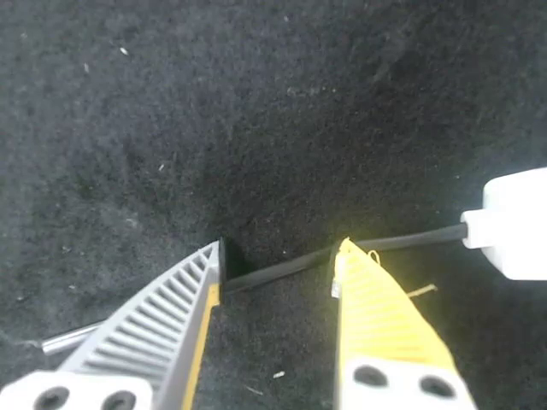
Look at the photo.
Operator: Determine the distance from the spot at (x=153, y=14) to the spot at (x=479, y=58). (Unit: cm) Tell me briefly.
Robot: 11.1 cm
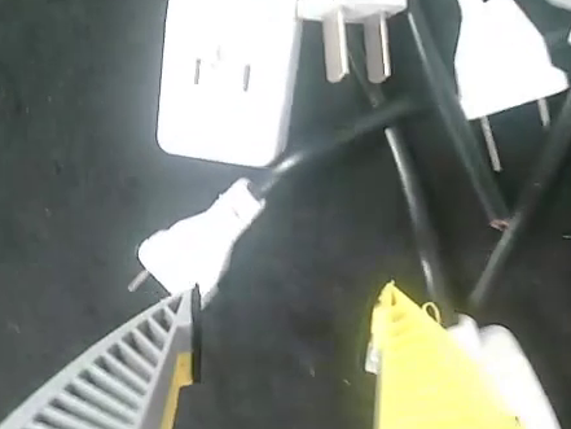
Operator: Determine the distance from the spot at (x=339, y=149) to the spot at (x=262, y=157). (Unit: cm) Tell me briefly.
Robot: 2.5 cm
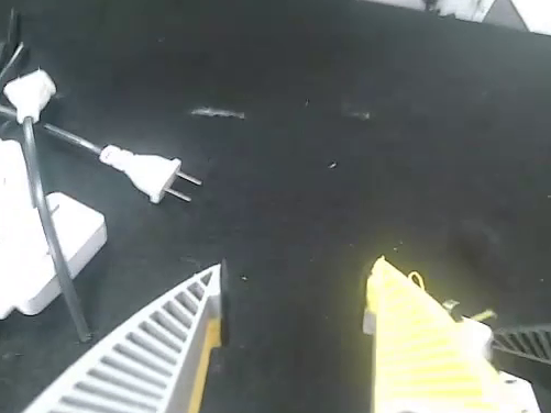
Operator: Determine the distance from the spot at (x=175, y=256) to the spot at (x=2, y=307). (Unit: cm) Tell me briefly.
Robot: 7.6 cm
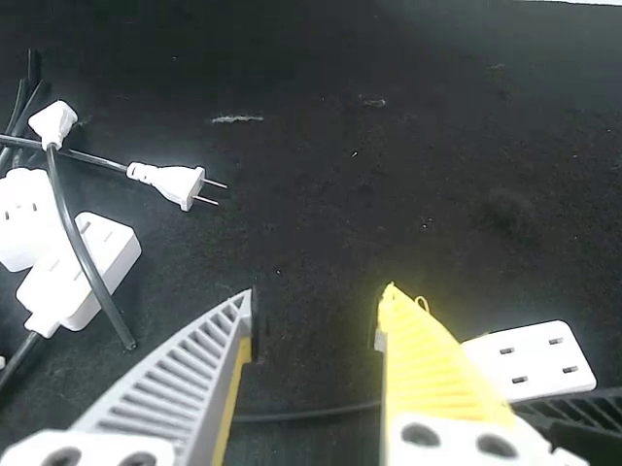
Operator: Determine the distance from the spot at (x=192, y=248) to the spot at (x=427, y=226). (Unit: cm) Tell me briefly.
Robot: 12.5 cm
